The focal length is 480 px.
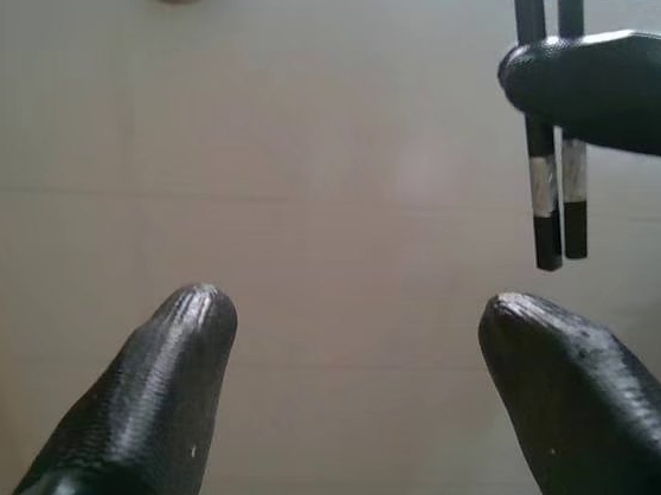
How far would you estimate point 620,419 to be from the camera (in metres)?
0.06

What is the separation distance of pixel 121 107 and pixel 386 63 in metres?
0.27

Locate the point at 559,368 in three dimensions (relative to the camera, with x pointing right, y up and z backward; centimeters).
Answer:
(3.6, -1.9, -7.5)

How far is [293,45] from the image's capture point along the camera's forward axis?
467 mm

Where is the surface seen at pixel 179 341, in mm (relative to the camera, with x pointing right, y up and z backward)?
(-24, -15, -76)

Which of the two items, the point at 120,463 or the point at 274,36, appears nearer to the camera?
the point at 120,463

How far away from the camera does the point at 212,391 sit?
0.09 metres

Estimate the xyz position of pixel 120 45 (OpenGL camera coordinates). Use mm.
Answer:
(-199, 191, -458)

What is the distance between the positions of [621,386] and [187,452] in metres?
0.06

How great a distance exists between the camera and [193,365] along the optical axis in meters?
0.07

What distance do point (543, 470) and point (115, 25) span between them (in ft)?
1.65

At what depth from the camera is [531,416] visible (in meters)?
0.08

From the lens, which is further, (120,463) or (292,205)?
(292,205)

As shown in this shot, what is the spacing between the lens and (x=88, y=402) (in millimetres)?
62

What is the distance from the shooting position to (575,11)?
12.2 cm

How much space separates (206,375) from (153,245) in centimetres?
51.1

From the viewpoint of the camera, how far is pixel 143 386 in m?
0.06

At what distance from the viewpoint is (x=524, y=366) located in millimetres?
85
